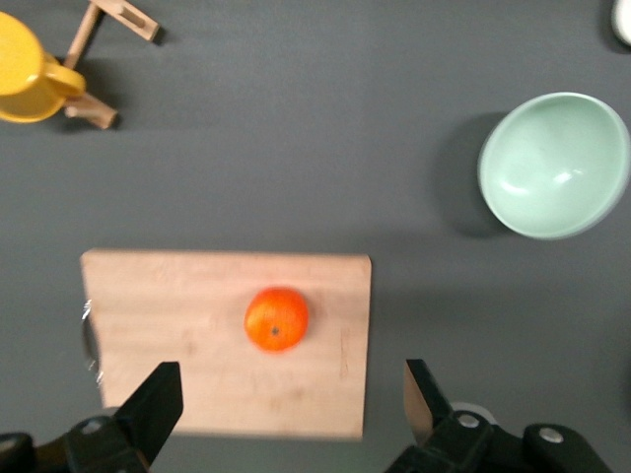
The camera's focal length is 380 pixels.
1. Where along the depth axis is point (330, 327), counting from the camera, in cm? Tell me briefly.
Point (330, 327) has a depth from the camera of 44.9 centimeters.
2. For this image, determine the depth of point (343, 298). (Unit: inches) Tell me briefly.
Point (343, 298) has a depth from the camera of 17.3 inches.
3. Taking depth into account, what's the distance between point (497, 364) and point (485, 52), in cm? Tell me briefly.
The real-world distance between point (497, 364) and point (485, 52) is approximately 35.7 centimeters.
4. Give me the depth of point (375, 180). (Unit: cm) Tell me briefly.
The range from the camera to point (375, 180) is 41.6 centimeters.
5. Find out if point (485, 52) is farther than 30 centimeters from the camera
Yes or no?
Yes.
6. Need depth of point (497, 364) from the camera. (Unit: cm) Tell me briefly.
The depth of point (497, 364) is 46.9 centimeters.
